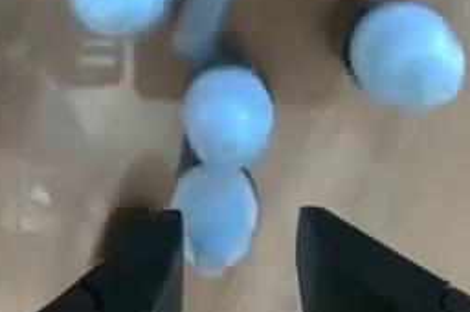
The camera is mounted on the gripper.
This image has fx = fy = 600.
Question: After img = np.fliplr(img), which side of the white cap near column 406, row 55 is the small white-capped bottle near column 213, row 199 on, left or right? Return JSON.
Answer: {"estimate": "right"}

Question: Which of the small white-capped bottle near column 213, row 199 or the white cap near column 406, row 55 leaves more empty space between itself and the bottom of the image? Return JSON.
Answer: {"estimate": "the white cap"}

Question: If a detector's box slid from the white cap near column 406, row 55 onto the small white-capped bottle near column 213, row 199 by mistake, did it slide left or right? Return JSON.
Answer: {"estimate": "left"}

Question: Treated as a south-up map, would the small white-capped bottle near column 213, row 199 lie to the north of the white cap near column 406, row 55? Return JSON.
Answer: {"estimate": "yes"}

